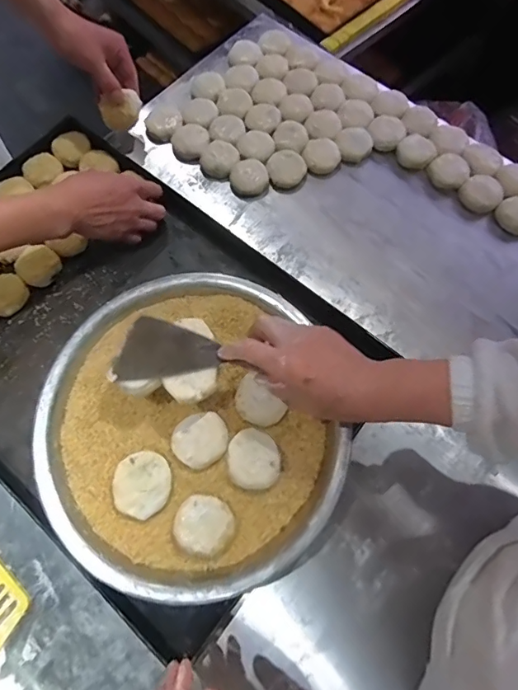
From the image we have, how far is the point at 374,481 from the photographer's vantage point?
61.0 centimetres

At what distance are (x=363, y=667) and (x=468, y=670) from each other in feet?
0.69

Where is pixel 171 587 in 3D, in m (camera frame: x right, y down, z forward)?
(-0.083, 0.224, 0.489)

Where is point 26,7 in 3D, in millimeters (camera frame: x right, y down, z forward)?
(-312, -454, 582)

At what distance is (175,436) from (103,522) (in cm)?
11.0

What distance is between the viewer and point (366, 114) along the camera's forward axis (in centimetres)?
75.0

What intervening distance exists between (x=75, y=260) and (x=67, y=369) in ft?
0.67

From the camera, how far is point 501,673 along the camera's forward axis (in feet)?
1.07

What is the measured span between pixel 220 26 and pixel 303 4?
1.726 ft

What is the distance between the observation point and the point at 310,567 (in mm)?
580

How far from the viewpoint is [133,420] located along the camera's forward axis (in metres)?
0.56

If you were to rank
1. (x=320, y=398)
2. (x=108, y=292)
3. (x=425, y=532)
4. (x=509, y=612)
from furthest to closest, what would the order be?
(x=108, y=292), (x=425, y=532), (x=320, y=398), (x=509, y=612)

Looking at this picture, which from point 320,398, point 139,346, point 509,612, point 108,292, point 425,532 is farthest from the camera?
point 108,292

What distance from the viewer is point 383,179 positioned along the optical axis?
2.411ft

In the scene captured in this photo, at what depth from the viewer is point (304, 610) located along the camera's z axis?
57.2 cm

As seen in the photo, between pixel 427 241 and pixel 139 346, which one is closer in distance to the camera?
pixel 139 346

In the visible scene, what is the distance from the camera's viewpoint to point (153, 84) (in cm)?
169.0

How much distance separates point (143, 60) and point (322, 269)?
145.0cm

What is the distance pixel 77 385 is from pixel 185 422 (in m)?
0.13

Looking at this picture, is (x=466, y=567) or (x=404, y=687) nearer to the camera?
(x=466, y=567)

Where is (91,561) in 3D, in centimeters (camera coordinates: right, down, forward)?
(-16.2, 20.3, 49.2)

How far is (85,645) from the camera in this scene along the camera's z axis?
562 mm

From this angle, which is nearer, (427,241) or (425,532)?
(425,532)
